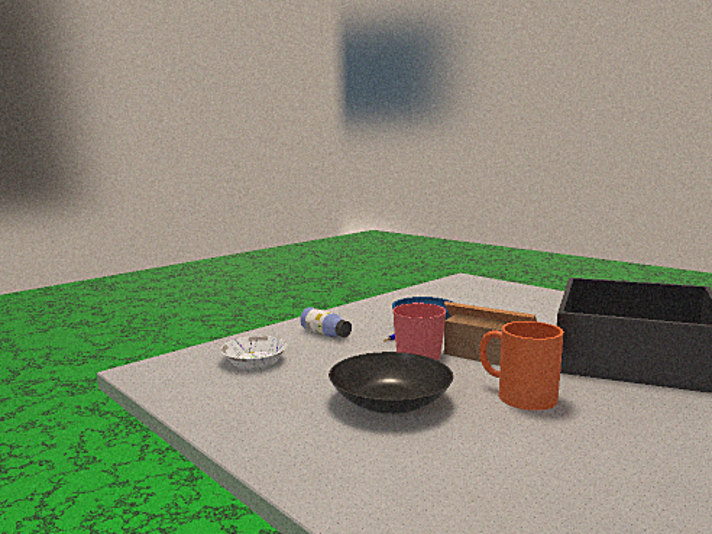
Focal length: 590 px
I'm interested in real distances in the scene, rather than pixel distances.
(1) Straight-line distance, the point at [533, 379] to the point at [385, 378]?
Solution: 207 millimetres
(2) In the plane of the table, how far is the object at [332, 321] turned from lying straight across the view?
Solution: 44°
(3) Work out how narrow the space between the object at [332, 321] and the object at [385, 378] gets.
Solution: 167 millimetres
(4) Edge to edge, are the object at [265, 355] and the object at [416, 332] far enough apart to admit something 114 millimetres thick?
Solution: yes
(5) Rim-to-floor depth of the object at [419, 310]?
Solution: 74 millimetres
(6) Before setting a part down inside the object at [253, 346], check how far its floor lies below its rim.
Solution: 22 millimetres
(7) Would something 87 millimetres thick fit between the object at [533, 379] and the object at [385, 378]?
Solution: no
